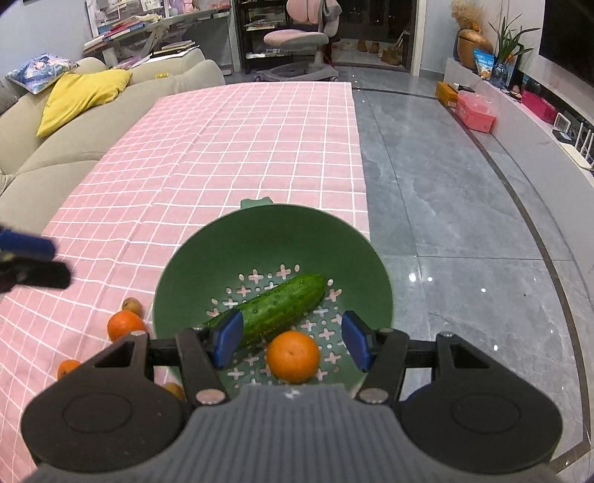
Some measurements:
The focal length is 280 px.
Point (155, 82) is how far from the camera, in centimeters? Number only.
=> 97.3
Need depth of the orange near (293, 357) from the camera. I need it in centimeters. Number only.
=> 22.2
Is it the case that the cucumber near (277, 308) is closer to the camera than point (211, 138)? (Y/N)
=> Y
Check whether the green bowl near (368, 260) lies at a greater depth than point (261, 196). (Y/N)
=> N
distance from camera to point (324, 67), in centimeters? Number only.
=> 183.5
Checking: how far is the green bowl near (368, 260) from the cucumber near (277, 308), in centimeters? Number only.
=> 9.2
